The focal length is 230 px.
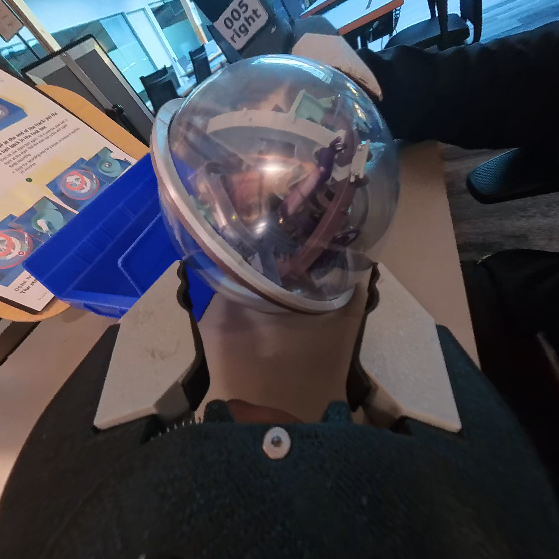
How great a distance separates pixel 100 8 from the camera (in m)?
4.843

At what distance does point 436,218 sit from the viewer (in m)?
0.209

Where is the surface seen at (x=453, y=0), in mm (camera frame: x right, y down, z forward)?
(1865, -2989, 2514)

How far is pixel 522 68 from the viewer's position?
0.735 ft

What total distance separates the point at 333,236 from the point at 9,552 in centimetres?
11.3

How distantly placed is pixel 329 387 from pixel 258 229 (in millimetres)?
120

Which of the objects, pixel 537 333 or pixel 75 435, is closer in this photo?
pixel 75 435

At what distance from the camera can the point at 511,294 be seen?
0.287 m

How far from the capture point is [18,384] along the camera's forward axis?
307mm

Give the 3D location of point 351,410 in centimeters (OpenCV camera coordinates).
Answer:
(4.2, 7.6, 13.7)

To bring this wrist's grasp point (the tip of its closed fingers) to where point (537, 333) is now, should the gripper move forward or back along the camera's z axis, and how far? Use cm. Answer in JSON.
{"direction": "forward", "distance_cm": 9.6}

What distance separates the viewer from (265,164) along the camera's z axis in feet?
0.320

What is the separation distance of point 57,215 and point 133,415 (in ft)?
1.346

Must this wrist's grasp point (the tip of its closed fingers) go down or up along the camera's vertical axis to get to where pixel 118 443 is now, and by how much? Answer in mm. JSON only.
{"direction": "down", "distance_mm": 52}

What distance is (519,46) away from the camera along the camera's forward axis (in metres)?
0.222

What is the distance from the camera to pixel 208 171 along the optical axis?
0.322ft

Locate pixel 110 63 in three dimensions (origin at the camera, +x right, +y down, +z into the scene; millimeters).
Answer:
(-526, -670, 728)

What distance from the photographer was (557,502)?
0.186 meters

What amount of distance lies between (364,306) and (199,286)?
16.0cm

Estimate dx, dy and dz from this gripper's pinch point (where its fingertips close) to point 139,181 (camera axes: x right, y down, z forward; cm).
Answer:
(-22.5, -14.3, 22.4)

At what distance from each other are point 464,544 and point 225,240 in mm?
95

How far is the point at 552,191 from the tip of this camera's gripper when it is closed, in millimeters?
342

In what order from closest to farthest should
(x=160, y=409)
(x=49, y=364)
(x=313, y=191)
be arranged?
(x=160, y=409), (x=313, y=191), (x=49, y=364)

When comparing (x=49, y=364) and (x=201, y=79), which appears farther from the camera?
(x=201, y=79)

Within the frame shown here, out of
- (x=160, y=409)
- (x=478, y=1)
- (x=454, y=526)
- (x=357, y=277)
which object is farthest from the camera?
(x=478, y=1)

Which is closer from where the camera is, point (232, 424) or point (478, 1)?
point (232, 424)

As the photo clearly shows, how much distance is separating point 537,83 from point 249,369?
380 mm
